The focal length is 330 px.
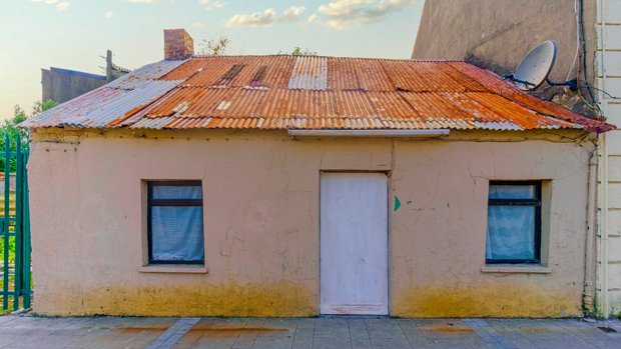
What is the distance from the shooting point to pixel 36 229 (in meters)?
5.35

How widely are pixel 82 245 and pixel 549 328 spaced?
7.40m

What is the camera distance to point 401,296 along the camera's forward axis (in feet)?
17.4

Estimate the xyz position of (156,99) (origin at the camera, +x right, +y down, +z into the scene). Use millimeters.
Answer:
(-2794, -1365, 5996)

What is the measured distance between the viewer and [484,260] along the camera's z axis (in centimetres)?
531

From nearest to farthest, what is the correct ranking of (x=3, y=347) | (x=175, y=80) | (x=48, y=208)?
(x=3, y=347)
(x=48, y=208)
(x=175, y=80)

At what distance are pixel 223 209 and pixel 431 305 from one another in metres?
3.68

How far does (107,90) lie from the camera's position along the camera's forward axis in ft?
21.6

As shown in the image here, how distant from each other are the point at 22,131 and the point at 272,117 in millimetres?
4808

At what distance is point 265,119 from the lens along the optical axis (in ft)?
16.9

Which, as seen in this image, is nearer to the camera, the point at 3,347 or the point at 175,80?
the point at 3,347

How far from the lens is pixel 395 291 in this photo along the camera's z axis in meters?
5.32

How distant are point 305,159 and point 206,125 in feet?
5.24

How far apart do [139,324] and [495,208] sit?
19.6ft

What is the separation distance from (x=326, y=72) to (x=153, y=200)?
186 inches

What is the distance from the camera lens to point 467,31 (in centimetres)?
909

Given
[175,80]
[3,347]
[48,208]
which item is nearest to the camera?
[3,347]

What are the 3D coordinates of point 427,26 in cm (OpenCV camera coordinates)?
(425, -540, 1202)

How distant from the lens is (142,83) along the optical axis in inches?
273

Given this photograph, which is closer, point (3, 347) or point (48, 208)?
point (3, 347)

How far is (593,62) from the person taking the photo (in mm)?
5230

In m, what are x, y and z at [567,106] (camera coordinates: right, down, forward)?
(4.35, -1.15, 5.58)

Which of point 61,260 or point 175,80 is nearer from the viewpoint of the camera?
point 61,260
